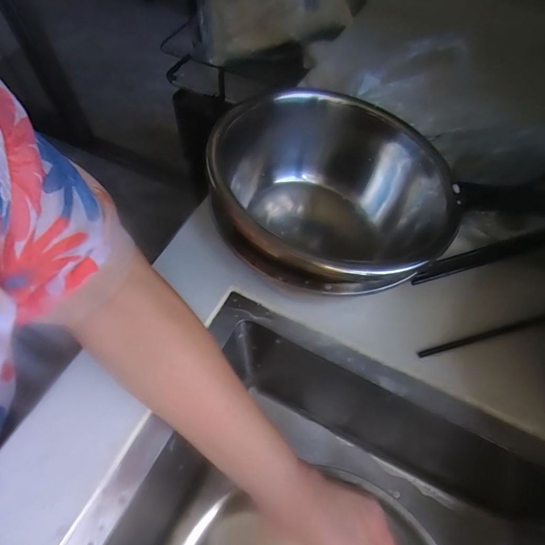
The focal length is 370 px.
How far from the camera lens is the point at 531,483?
39.8 centimetres

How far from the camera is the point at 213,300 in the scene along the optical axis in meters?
0.362

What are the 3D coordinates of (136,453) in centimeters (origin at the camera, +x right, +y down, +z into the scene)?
(-10.5, 14.0, 28.6)

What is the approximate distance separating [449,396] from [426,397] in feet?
0.060

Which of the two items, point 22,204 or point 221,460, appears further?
point 221,460

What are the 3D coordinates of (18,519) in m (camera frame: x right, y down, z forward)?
(-0.180, 0.175, 0.261)

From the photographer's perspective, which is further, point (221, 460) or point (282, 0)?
point (282, 0)

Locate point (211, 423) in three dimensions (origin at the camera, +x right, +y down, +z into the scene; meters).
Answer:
(-0.043, 0.106, 0.259)

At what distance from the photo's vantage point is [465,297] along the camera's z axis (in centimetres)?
34.9

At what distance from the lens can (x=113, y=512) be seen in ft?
0.874

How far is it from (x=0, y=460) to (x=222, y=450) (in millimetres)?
174

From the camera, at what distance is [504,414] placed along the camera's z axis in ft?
1.001

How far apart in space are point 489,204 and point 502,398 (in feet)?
0.627

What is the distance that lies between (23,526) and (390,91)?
0.566 metres

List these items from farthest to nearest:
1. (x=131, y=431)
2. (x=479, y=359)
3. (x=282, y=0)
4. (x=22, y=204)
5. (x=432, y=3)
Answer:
(x=432, y=3) > (x=282, y=0) > (x=479, y=359) > (x=131, y=431) > (x=22, y=204)

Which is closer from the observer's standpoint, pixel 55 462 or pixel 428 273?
pixel 55 462

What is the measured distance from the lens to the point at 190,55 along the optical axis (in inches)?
26.96

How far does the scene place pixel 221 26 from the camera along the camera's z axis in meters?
0.644

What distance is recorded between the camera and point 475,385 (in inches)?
12.50

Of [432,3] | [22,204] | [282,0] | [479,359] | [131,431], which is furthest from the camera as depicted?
[432,3]

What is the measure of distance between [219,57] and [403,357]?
59.0 cm

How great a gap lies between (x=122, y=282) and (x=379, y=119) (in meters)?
0.266

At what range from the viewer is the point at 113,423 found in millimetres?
298
